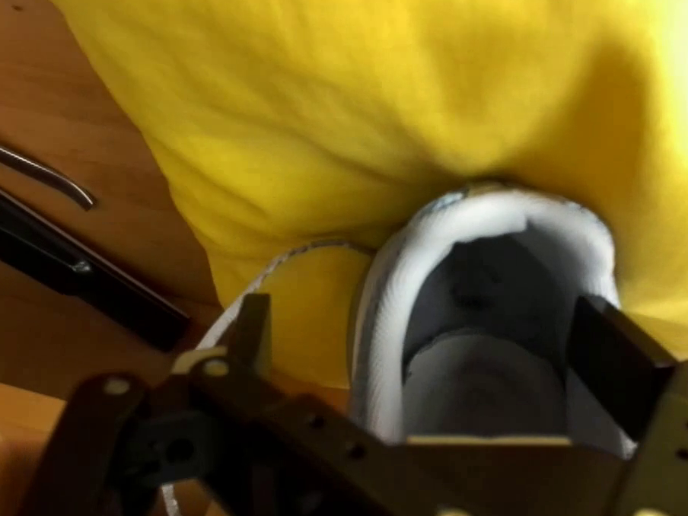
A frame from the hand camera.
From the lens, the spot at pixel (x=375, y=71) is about 133 mm away.
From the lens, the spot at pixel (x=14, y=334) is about 475 mm away.
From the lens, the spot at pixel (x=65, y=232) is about 413 mm away.
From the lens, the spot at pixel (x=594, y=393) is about 150 mm away.
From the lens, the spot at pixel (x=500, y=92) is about 131 mm away.
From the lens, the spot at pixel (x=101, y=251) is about 427 mm away.
